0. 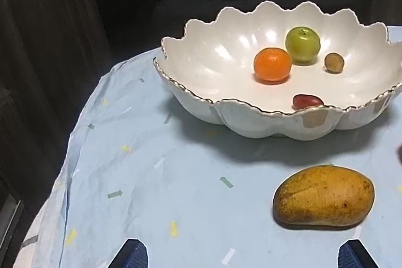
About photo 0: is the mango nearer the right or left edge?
Right.
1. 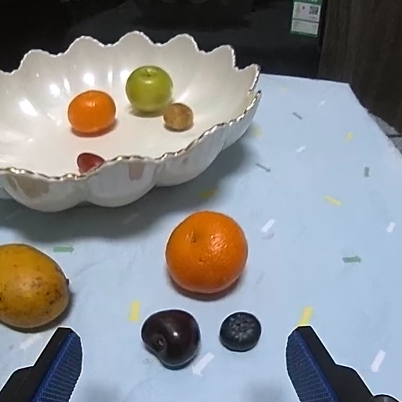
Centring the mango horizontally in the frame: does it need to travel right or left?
Right.
